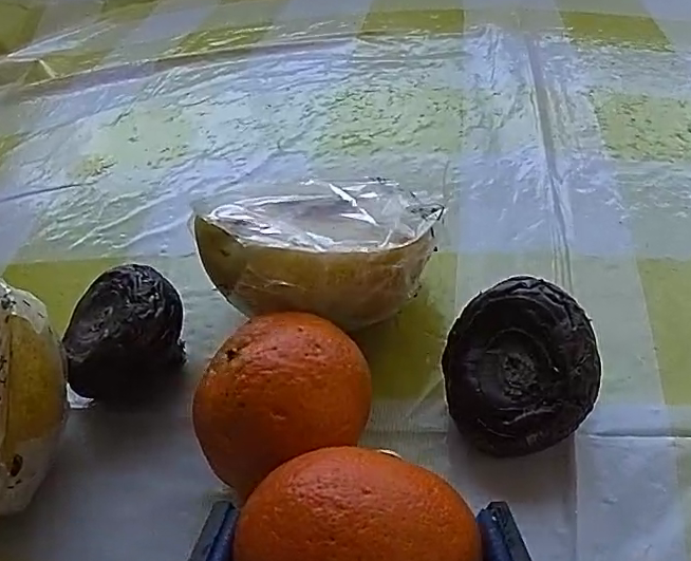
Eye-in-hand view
### Compute the depth of the spot at x=333, y=125 in camera coordinates. Roughly is fine.
The spot at x=333, y=125 sits 266mm from the camera.

### Compute the depth of the spot at x=22, y=242 in camera coordinates. Roughly is fine.
The spot at x=22, y=242 sits 242mm from the camera.

### Compute the depth of the spot at x=116, y=115 in camera coordinates. Roughly is fine.
The spot at x=116, y=115 sits 314mm from the camera.

### Compute the depth of the spot at x=416, y=21 in camera coordinates. Roughly is fine.
The spot at x=416, y=21 sits 346mm from the camera.

### Compute the depth of the spot at x=272, y=210 in camera coordinates. Roughly is fine.
The spot at x=272, y=210 sits 165mm from the camera.

